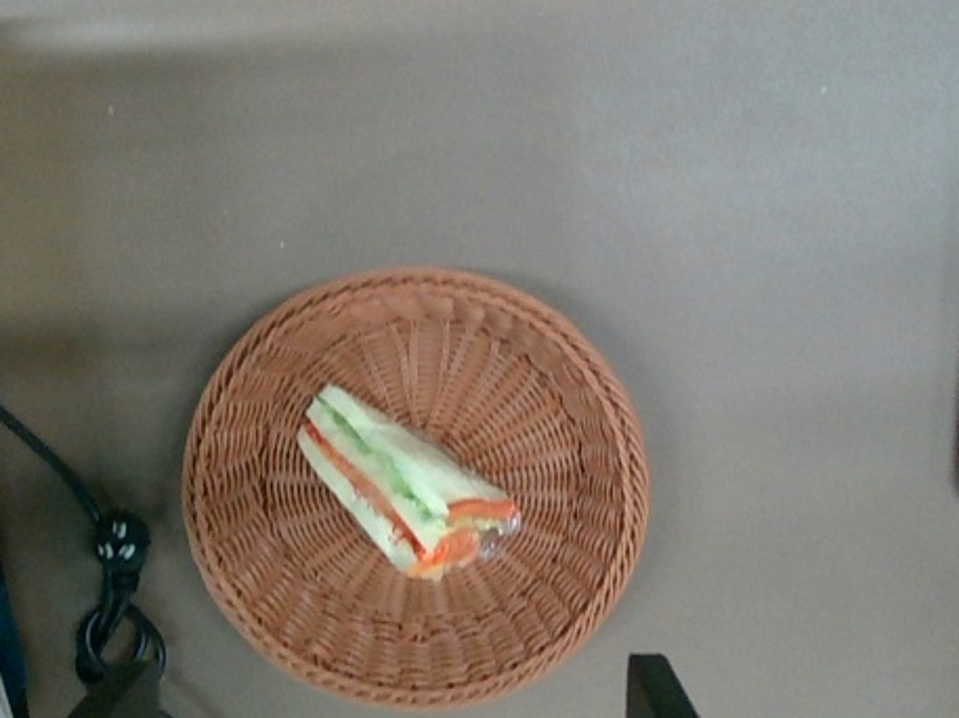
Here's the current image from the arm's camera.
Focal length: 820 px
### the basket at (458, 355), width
Approximately 29.3 centimetres.

